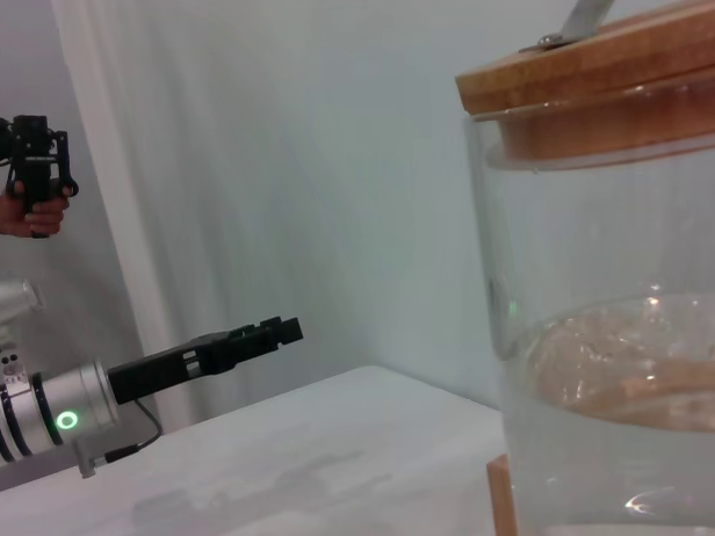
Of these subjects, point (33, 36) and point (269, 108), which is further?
point (33, 36)

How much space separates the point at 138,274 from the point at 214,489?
0.85 m

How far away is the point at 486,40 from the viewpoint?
585 millimetres

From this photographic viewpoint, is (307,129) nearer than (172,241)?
Yes

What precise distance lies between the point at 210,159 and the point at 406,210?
45.9cm

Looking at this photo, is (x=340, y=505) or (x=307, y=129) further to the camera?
(x=307, y=129)

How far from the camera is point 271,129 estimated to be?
0.93 metres

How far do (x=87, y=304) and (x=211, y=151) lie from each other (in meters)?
0.54

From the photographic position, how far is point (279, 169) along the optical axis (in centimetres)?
93.3

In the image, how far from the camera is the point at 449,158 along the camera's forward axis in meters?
0.66

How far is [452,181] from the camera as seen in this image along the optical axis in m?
0.67

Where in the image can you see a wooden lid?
(600, 60)

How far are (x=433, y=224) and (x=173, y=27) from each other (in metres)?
0.60

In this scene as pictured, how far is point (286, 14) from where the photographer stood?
0.83 meters

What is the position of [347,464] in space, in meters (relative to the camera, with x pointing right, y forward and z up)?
(-0.009, 0.638, -0.178)

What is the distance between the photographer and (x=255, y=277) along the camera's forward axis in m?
1.06

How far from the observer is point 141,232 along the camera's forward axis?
140.5 cm

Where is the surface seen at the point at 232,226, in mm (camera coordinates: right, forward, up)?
(-192, 1082, 63)
